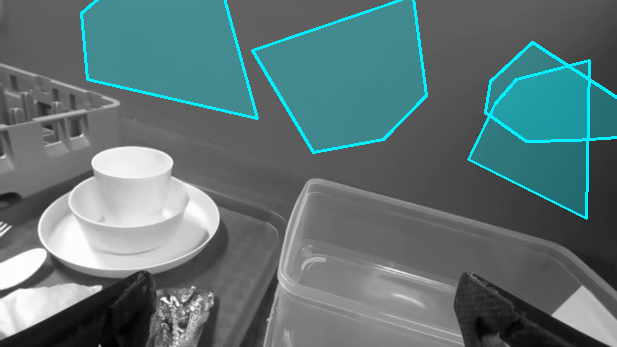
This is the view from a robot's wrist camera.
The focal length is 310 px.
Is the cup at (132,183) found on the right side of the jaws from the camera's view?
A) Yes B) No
B
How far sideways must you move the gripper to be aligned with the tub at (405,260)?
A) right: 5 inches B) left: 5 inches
A
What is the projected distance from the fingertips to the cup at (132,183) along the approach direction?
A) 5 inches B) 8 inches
B
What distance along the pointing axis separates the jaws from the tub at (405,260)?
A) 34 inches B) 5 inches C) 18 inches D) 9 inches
D
